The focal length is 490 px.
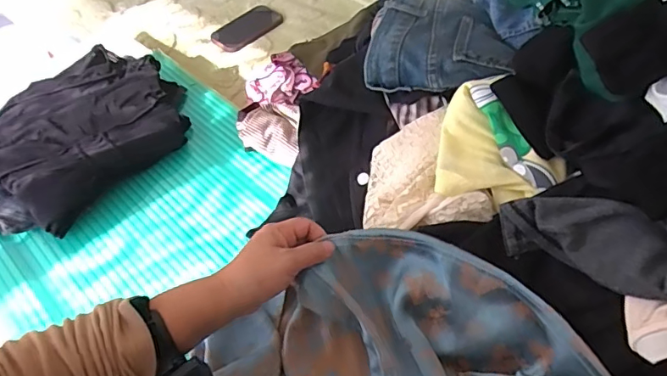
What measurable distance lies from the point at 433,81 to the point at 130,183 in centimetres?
43.2

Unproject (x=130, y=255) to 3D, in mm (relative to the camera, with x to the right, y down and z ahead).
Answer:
(-255, 83, 603)

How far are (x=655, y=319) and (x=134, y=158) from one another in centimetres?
59.7

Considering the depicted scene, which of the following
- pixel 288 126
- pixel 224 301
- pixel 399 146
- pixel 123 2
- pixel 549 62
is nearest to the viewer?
pixel 224 301

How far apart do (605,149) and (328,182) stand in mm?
310

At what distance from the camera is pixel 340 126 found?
0.656 meters

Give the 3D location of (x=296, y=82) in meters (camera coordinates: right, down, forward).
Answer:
(-0.066, -0.182, 0.826)

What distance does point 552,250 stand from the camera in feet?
1.664

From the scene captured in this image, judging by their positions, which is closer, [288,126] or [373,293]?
[373,293]

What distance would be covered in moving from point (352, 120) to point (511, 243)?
25.6cm

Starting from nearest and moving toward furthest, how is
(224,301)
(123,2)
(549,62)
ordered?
(224,301), (549,62), (123,2)

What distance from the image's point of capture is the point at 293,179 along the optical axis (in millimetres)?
662

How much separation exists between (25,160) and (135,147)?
0.134 metres

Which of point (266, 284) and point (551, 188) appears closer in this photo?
point (266, 284)

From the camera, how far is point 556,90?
0.486m

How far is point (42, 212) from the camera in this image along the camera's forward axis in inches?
22.72

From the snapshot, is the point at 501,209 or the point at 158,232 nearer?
the point at 501,209

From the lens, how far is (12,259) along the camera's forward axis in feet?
1.956

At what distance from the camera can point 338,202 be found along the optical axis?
627 mm

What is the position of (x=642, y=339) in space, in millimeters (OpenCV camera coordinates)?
(252, 121, 431)

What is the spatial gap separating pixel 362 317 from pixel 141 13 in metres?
0.790

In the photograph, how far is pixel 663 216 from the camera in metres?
0.434

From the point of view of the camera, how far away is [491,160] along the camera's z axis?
0.540 m
